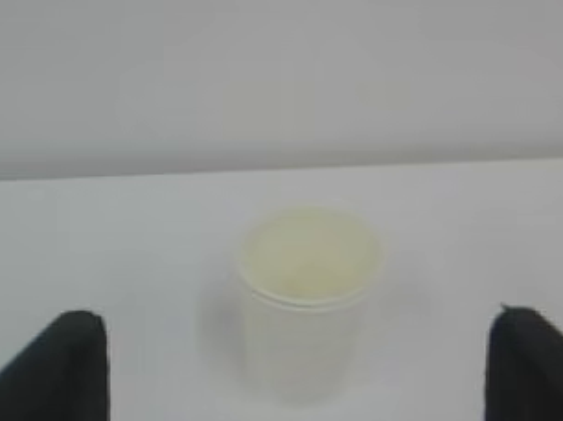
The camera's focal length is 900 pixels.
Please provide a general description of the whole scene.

A pale, slightly yellowish cup stands upright on a plain white surface, with a light grey background behind it. The dark tips of the gripper are visible at the lower left and lower right edges. The image is somewhat blurry, and no other objects are in view.

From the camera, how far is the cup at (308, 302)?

40.5 centimeters

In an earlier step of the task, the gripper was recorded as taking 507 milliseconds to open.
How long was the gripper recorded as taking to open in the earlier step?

507 milliseconds

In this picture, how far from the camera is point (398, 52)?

58.6 centimeters

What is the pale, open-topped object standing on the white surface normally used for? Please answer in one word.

Drinking

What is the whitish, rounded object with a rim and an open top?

It is a cup.

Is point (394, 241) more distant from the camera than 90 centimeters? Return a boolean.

False

